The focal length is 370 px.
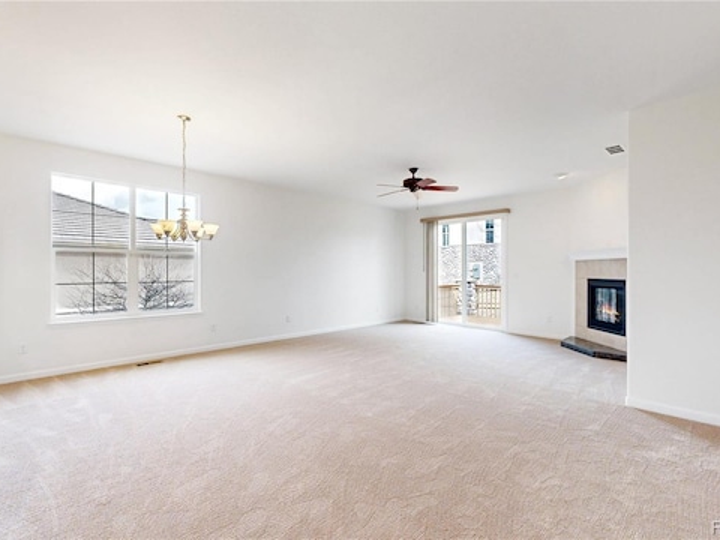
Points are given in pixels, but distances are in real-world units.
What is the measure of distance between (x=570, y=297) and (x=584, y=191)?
5.90 feet

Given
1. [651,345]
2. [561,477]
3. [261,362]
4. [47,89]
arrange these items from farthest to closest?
[261,362] → [651,345] → [47,89] → [561,477]

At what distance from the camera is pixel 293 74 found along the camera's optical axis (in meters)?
2.72

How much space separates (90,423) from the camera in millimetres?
2803

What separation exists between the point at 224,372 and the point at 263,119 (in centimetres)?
288

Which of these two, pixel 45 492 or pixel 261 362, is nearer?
pixel 45 492

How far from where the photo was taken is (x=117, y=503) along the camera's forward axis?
188cm

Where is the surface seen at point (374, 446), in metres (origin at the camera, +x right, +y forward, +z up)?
(0.09, 2.63, -1.24)

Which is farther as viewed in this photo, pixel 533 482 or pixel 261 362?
pixel 261 362

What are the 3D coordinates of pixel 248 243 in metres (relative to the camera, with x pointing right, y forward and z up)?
(-1.87, 5.98, 0.43)

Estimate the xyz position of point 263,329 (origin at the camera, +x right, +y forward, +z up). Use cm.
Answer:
(-168, 621, -101)

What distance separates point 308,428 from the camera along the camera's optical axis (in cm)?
287

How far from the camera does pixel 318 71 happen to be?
2701 millimetres

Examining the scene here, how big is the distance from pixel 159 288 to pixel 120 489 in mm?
3528

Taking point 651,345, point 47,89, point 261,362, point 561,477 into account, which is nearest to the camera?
point 561,477

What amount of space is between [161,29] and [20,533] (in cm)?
280

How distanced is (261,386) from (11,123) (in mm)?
3666

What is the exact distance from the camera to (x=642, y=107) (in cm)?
351

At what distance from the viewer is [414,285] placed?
893 centimetres

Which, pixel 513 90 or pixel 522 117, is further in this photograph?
pixel 522 117

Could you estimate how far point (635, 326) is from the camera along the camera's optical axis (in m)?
3.53

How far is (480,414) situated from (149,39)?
3.73m

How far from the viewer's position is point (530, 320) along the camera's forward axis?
724 centimetres
